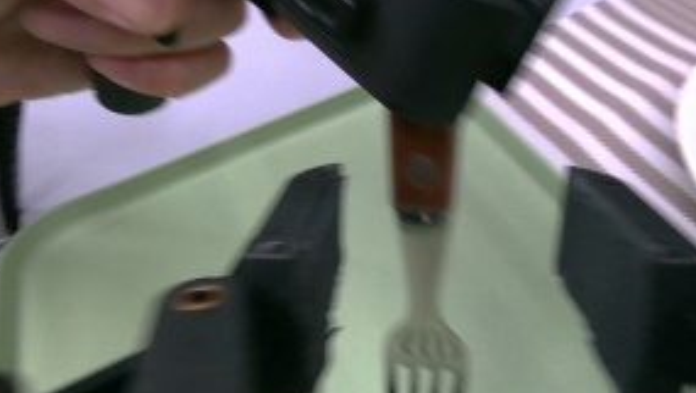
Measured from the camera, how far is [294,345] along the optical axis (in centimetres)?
7.8

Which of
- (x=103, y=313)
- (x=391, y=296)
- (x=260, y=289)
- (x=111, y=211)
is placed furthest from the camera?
(x=111, y=211)

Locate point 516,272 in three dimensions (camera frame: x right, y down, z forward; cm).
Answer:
(7.6, 3.4, 23.4)

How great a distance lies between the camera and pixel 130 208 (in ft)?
1.002

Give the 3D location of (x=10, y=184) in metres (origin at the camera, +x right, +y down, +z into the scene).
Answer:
(-0.200, -0.008, 0.336)

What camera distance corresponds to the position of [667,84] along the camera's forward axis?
11.68 inches

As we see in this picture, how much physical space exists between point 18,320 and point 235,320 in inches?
9.81

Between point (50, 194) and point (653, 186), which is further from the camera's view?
point (50, 194)

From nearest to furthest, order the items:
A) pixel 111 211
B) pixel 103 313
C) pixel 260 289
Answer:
pixel 260 289
pixel 103 313
pixel 111 211

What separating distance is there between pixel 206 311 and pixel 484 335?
6.81 inches

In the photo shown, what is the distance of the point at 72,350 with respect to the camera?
0.253 m

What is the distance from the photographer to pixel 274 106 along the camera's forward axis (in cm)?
35.0

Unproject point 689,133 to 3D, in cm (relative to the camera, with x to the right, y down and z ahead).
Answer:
(15.6, -2.9, 22.7)

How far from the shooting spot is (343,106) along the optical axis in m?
0.326

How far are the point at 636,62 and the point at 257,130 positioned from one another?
23.9cm

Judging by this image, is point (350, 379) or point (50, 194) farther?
point (50, 194)

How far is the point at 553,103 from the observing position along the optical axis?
30.5 cm

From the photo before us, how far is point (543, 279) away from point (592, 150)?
9.0cm

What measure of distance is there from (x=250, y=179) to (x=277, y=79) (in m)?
0.097

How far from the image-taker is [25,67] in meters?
0.177

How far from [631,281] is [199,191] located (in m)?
0.263

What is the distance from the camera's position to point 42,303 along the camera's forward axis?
0.898 ft

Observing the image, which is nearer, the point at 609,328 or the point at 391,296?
the point at 609,328
